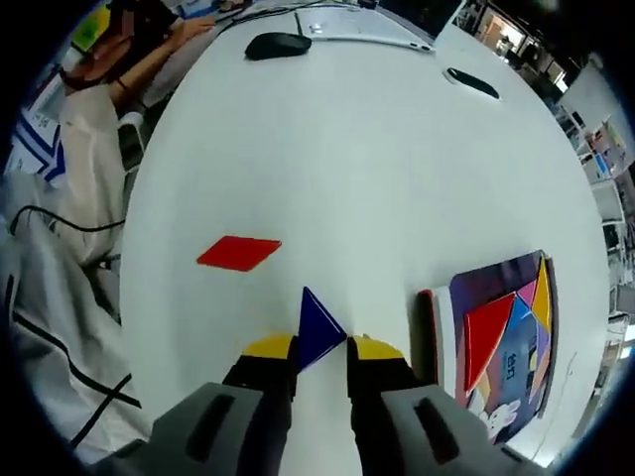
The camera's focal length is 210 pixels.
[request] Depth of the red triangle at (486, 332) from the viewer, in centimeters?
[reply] 10.2
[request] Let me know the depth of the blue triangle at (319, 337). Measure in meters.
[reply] 0.121
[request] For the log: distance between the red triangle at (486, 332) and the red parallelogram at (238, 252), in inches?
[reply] 7.3
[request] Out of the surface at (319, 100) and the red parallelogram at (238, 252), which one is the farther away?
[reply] surface at (319, 100)
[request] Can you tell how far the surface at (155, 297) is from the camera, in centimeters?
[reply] 12.5
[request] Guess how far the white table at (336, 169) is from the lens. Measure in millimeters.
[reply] 155
